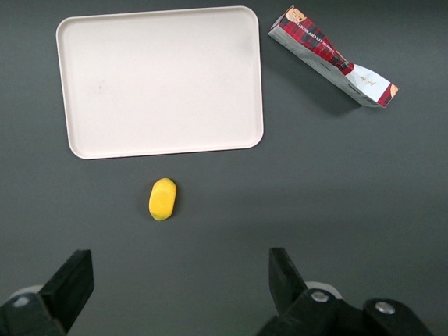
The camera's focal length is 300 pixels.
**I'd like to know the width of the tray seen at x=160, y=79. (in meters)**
0.271 m

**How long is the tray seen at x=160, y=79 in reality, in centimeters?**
38.2 cm

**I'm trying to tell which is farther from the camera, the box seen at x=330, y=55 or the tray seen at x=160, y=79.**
The tray

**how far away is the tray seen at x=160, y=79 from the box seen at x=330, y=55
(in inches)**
12.1 in

